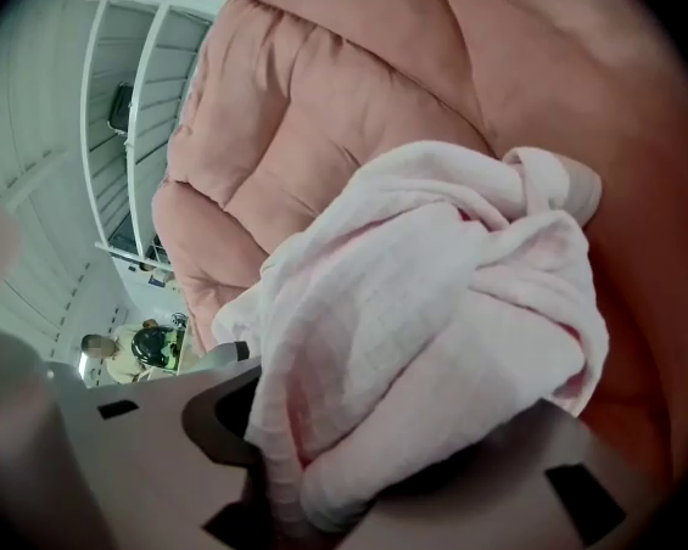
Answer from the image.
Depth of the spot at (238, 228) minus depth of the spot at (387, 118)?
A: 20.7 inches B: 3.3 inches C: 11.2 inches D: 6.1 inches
D

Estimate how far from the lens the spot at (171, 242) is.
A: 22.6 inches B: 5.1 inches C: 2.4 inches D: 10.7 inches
D

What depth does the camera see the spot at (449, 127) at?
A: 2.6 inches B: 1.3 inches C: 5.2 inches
C

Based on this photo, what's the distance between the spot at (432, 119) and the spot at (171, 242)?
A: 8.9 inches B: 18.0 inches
B

